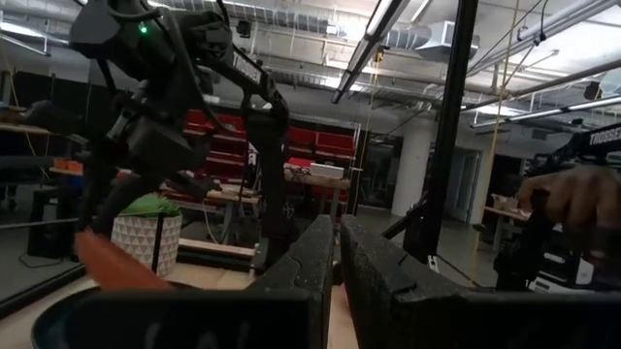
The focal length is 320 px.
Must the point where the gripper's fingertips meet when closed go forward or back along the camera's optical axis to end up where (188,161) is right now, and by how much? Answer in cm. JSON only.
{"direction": "forward", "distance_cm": 21.9}

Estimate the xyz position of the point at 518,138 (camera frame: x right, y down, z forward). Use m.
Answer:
(3.295, -0.628, 4.987)

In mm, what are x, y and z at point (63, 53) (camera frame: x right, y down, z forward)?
(-3595, -1783, 4479)

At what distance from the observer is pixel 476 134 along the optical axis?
490.7 centimetres

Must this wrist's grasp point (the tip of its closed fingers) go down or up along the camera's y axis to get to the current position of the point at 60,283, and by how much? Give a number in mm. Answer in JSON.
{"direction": "down", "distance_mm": 167}

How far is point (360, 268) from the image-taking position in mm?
82

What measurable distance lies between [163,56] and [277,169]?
1.229 feet

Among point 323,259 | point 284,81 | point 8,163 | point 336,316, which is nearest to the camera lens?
point 323,259

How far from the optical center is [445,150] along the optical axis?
0.748m

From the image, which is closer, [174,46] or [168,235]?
[174,46]

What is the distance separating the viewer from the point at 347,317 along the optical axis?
61.7 centimetres

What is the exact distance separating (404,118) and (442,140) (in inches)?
181.25

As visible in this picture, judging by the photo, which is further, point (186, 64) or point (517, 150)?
point (517, 150)

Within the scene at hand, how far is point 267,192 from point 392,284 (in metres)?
0.644

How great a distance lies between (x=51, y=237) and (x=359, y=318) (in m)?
3.214

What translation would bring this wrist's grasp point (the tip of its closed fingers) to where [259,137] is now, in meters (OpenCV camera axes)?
(-0.115, -0.098, 0.510)

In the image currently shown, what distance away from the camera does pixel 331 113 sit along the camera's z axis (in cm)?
513.5

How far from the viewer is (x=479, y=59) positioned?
381.8 cm

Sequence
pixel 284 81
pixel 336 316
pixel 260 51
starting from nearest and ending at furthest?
1. pixel 336 316
2. pixel 260 51
3. pixel 284 81

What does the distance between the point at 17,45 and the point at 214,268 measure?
18.770 feet

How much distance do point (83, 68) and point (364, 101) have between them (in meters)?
4.216

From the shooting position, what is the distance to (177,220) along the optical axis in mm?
680

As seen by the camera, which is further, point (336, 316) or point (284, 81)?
point (284, 81)

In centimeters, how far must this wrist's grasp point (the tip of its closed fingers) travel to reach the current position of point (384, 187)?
497.1

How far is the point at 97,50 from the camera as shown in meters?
0.274

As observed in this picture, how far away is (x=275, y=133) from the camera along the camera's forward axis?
24.19 inches

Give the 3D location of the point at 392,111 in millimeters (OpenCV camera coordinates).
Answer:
(1301, -1085, 5130)
